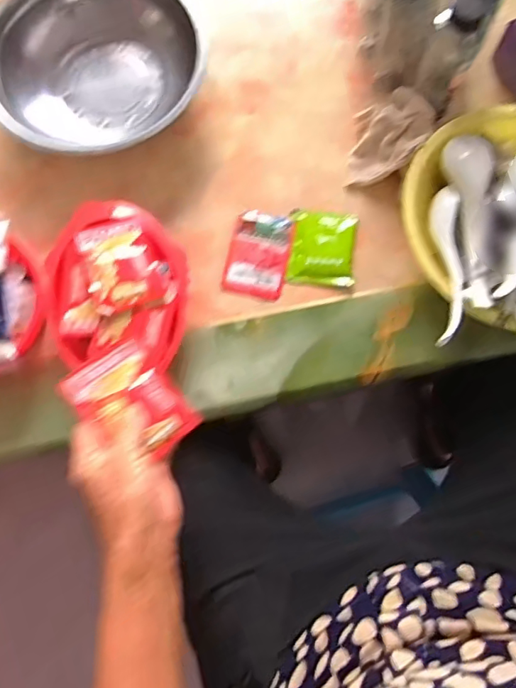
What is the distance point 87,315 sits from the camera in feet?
1.791

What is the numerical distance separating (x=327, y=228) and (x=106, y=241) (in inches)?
9.76

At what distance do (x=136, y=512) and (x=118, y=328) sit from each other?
0.215m

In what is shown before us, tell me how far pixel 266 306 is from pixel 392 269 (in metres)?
0.160

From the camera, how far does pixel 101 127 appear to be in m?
0.608

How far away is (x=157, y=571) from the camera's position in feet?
1.245

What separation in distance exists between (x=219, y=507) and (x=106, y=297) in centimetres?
23.9

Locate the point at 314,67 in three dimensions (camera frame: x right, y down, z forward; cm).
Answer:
(7.1, -35.5, 61.2)

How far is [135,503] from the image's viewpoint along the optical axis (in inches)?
14.83

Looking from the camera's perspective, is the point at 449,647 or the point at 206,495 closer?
the point at 449,647

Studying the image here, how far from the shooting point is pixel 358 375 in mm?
579

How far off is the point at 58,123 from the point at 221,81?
207 millimetres

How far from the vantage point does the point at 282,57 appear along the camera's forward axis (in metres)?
0.619

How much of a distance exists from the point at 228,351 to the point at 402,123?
32.9cm

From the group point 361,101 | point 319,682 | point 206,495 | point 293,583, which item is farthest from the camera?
point 361,101

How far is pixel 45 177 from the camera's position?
0.623 meters

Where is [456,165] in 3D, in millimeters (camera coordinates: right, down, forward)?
(220, -199, 536)

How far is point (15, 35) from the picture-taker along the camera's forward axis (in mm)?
570

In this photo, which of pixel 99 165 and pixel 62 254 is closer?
pixel 62 254

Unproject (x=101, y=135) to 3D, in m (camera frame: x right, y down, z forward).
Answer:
(-0.185, -0.248, 0.590)

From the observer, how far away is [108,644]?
35.7cm

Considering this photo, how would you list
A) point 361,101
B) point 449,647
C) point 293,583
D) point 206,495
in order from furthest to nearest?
point 361,101 > point 206,495 > point 293,583 > point 449,647

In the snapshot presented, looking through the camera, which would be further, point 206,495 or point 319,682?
point 206,495
